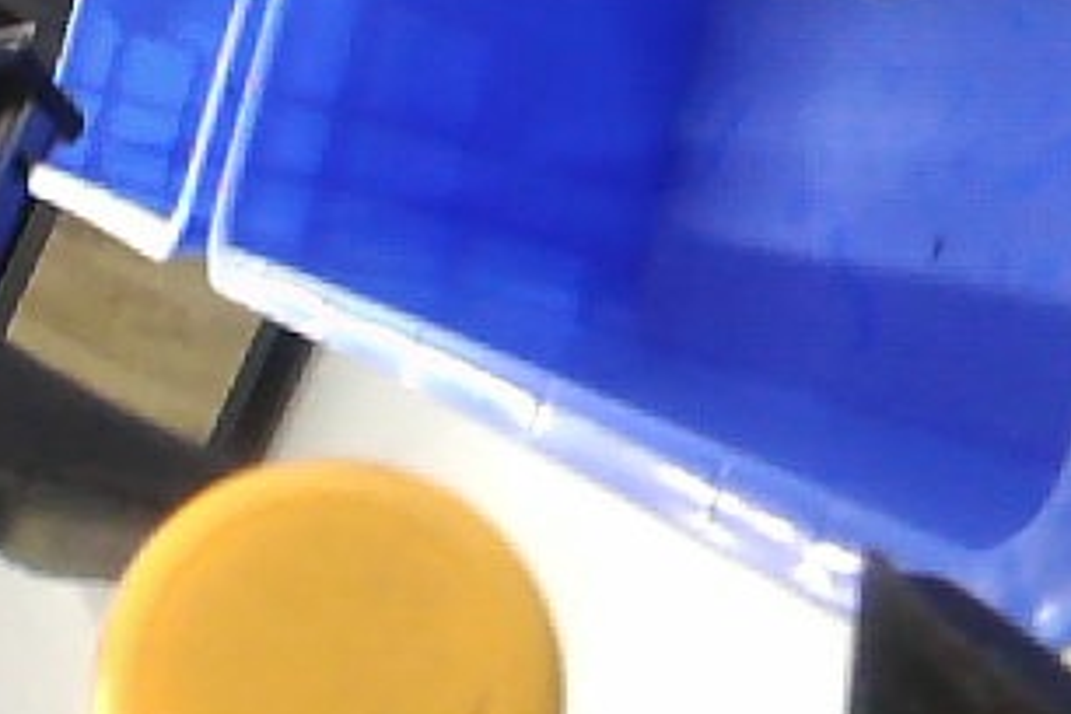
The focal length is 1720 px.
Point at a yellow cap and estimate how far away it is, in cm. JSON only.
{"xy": [334, 666], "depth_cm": 14.0}
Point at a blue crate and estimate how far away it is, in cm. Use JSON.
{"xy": [162, 29], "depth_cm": 103.8}
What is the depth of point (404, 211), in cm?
60.3
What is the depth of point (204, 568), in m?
0.144
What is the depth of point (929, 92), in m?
0.505
